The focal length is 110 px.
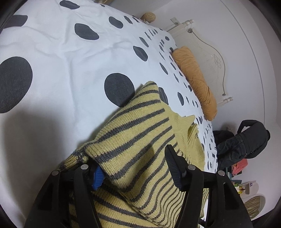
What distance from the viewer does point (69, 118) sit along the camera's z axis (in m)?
0.093

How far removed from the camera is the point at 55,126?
0.079m

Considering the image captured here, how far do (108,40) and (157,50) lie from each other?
1.271 feet

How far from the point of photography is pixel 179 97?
0.407 meters

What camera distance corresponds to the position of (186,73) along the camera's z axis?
2.837 ft

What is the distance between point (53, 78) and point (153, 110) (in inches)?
5.34

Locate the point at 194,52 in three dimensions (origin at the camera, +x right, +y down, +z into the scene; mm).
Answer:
(857, -984, 1254)

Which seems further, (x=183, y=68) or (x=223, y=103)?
(x=223, y=103)

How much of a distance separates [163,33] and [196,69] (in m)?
0.538

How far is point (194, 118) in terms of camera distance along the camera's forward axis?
36.2cm

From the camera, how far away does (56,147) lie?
7.3 cm

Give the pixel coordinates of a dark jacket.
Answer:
[254, 137]

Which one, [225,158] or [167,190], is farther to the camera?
[225,158]

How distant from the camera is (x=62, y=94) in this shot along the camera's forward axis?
9.3 centimetres

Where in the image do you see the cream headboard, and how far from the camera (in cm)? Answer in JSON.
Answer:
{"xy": [210, 58], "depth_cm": 118.4}

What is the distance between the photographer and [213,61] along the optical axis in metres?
1.200

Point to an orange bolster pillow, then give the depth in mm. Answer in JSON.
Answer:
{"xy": [195, 78], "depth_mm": 870}

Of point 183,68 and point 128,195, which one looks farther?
point 183,68

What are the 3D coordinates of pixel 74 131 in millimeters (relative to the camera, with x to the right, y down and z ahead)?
(-63, 14, 93)

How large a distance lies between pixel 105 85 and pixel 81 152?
0.096 m
